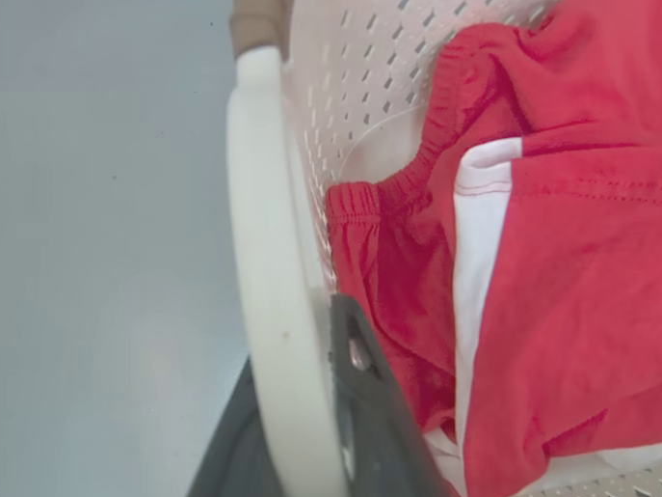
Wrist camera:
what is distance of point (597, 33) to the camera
156 millimeters.
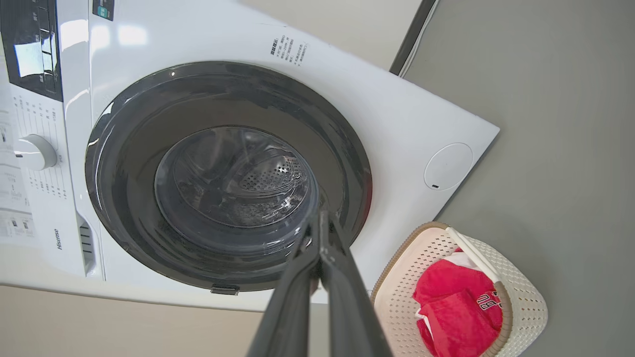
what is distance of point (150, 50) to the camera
312 millimeters.
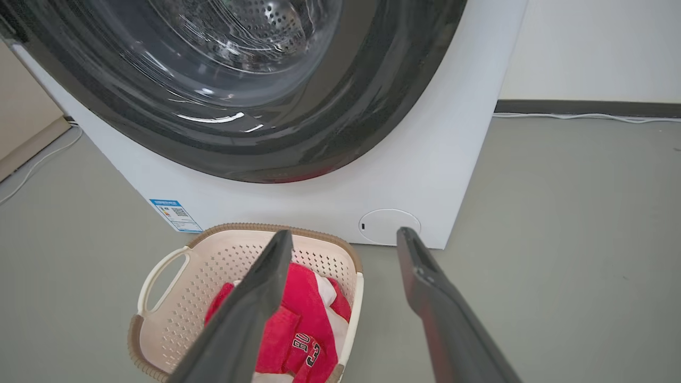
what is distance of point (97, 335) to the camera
446 millimeters.
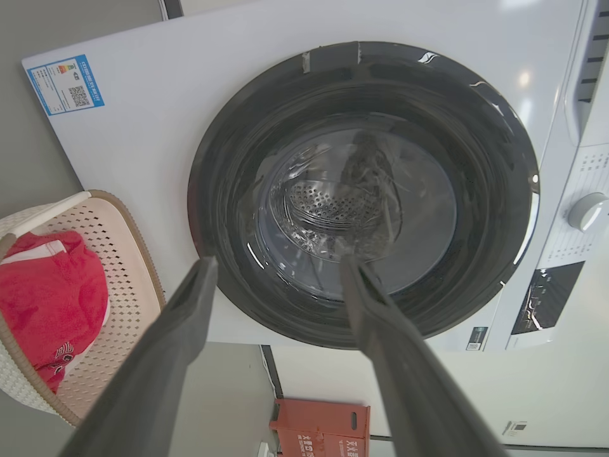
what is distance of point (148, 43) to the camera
368 millimeters.
